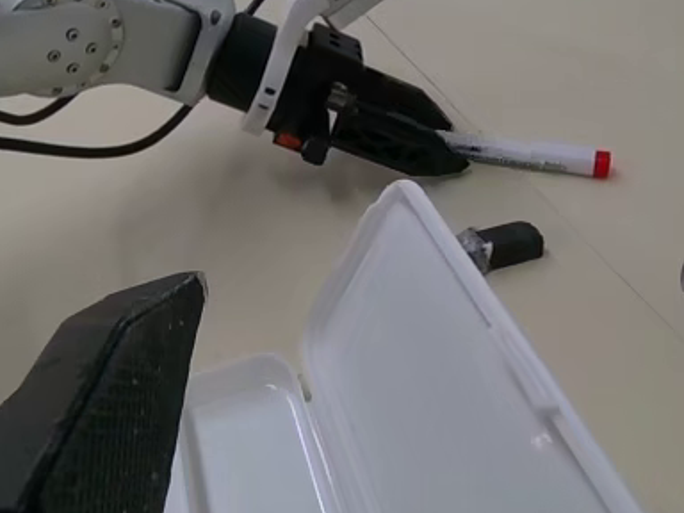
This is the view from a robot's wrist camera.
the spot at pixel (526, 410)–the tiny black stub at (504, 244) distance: 176 mm
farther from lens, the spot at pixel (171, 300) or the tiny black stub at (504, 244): the tiny black stub at (504, 244)
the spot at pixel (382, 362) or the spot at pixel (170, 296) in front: the spot at pixel (170, 296)
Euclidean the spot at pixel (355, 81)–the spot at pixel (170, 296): 302 mm
